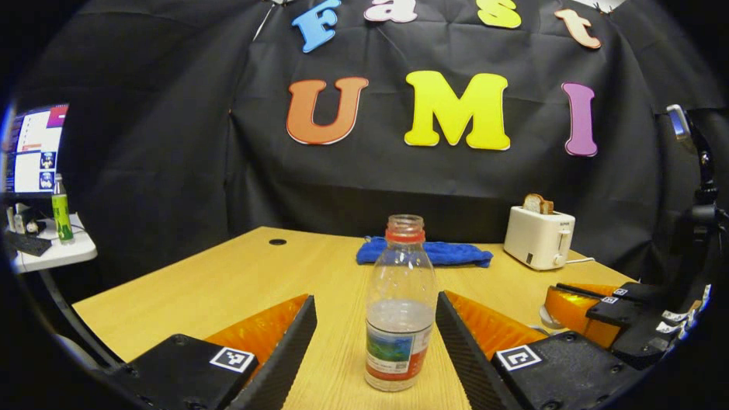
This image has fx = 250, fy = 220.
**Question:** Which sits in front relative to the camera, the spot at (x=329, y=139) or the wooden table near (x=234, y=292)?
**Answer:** the wooden table near (x=234, y=292)

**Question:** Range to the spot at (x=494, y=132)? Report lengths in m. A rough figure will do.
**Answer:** 0.64 m

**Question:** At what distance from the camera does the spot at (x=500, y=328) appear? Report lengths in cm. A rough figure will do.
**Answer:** 9 cm

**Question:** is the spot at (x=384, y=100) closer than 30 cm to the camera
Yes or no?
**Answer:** no

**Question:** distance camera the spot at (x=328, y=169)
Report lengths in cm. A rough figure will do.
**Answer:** 74 cm

